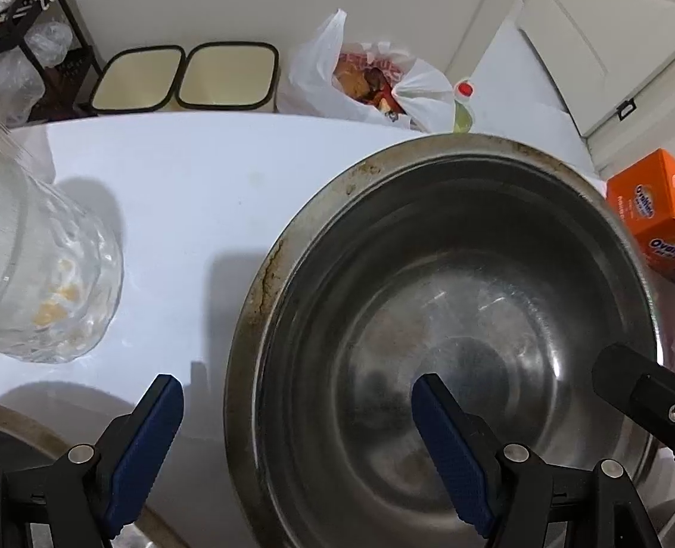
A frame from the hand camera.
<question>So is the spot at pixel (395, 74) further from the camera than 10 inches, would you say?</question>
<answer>Yes</answer>
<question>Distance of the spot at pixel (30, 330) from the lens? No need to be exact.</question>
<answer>Approximately 4 inches</answer>
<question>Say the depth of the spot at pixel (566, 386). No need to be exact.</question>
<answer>Approximately 6 inches</answer>
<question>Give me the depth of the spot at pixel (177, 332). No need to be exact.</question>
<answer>Approximately 6 inches</answer>
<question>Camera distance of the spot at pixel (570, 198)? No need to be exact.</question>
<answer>Approximately 5 inches</answer>
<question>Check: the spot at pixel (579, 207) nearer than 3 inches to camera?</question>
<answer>No</answer>
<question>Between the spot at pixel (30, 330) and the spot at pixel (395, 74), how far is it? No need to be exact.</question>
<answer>Approximately 34 inches</answer>
